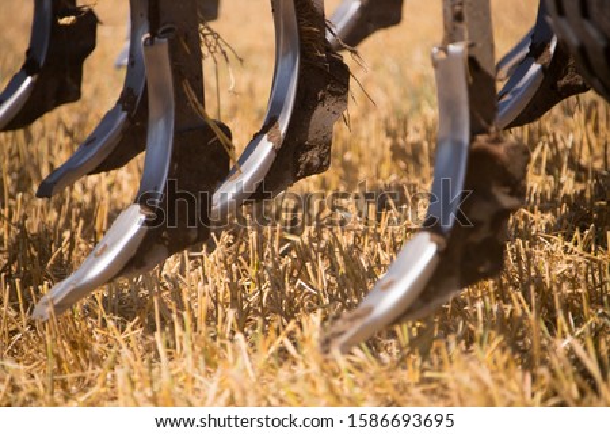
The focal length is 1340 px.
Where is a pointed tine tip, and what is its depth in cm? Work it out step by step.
Pixel: (98, 265)
Endpoints: (37, 319), (145, 216)
Apparent size = √((145 - 37)² + (319 - 216)²) = 149 px
True size ≈ 21.4 cm
Depth = focal length × true size / apparent size = 1340 × 21.4 / 149 = 192.5 cm
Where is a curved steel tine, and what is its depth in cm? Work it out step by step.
Pixel: (439, 212)
Endpoints: (344, 350), (464, 44)
Apparent size = √((464 - 344)² + (350 - 44)²) = 329 px
True size ≈ 44.1 cm
Depth = focal length × true size / apparent size = 1340 × 44.1 / 329 = 179.6 cm
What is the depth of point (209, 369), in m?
1.944
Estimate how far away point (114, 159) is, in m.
2.305
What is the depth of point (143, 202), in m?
1.941
